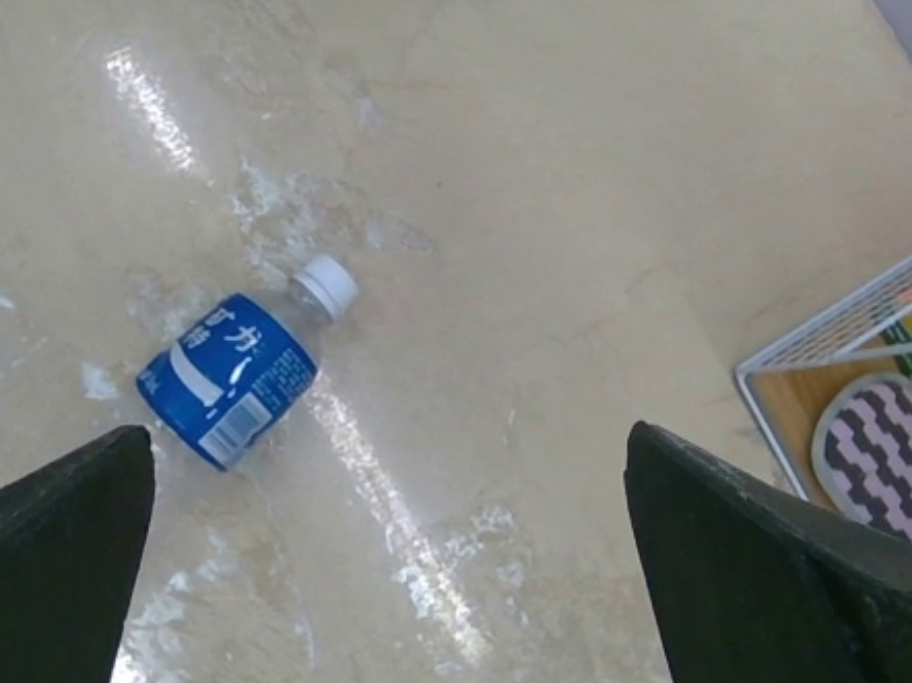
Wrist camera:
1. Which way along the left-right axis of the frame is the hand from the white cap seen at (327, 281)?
right
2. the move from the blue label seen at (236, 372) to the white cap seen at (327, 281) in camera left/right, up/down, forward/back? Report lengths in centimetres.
4.0 right, then 4.5 up, then 3.1 forward
